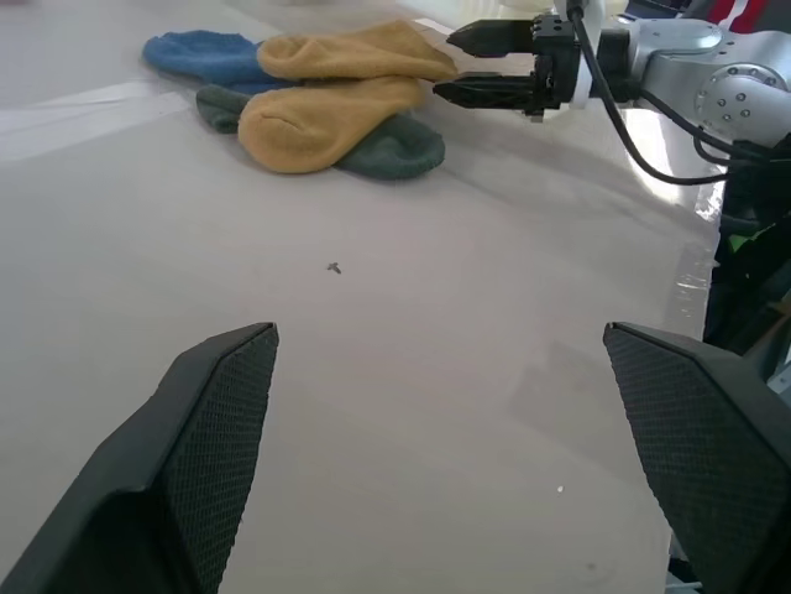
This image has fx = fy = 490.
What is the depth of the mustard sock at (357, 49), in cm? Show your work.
True size ≈ 15.1 cm
Endpoints: (258, 48), (436, 50)
Apparent size = √((436 − 258)² + (50 − 48)²) = 178 px
Depth = focal length × true size ÷ apparent size = 490 × 15.1 ÷ 178 = 41.6 cm
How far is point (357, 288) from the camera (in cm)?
23.9
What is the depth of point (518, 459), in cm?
18.6
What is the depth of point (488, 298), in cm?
25.2
